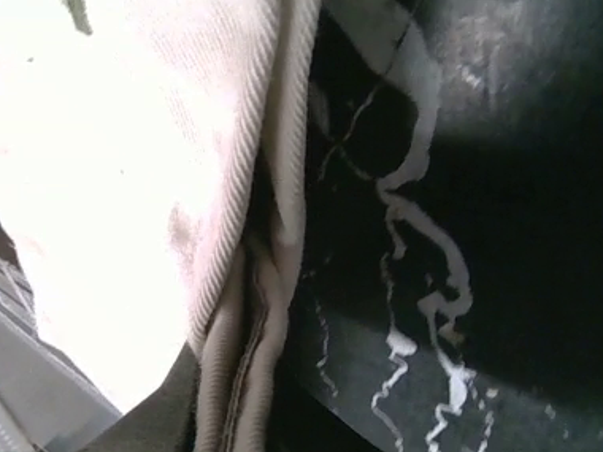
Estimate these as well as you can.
**Question:** Give me the direct distance from the spot at (530, 56) to the spot at (267, 113). Use inches. Just the number.
**Answer:** 1.6

**Question:** Quick one: the spot at (267, 113) nearer the lens than the spot at (122, 206)?
**Answer:** yes

**Question:** What's the distance from my viewpoint to the spot at (519, 319)? Use inches. Just the number.
**Answer:** 4.5

**Question:** What's the z-distance of the spot at (530, 56) from the camera? Use inches. Just the number.
**Answer:** 3.3

**Question:** In this picture, how far from the camera is the spot at (35, 89)? Use inches. Just the number.
**Answer:** 6.3

**Question:** Guess how far the spot at (533, 302) is from the lens. Use inches. Just the number.
**Answer:** 4.3

